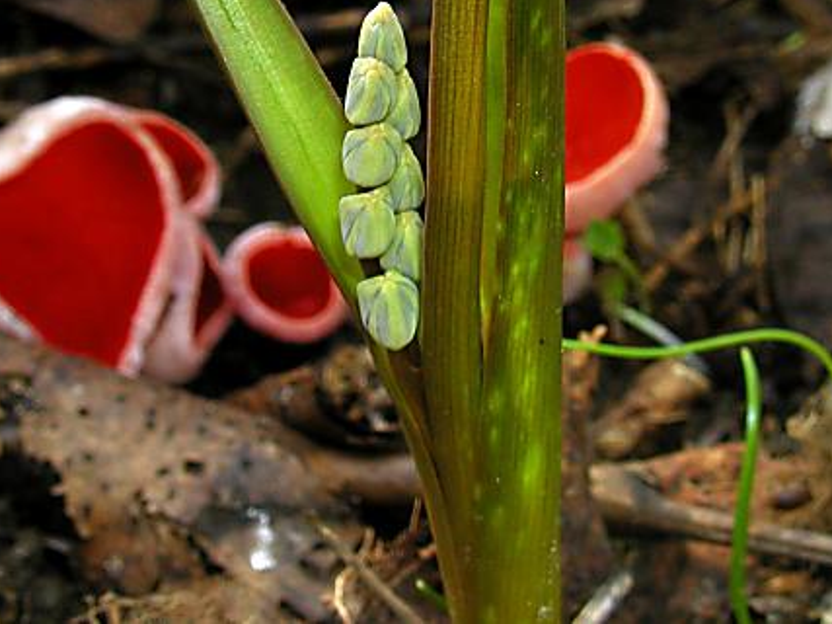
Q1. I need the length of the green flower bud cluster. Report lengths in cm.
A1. 3.2 centimeters

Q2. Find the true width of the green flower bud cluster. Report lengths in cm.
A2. 0.7 centimeters

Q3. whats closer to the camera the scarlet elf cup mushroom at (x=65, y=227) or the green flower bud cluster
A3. the green flower bud cluster

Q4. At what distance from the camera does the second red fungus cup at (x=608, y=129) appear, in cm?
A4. 29.9 centimeters

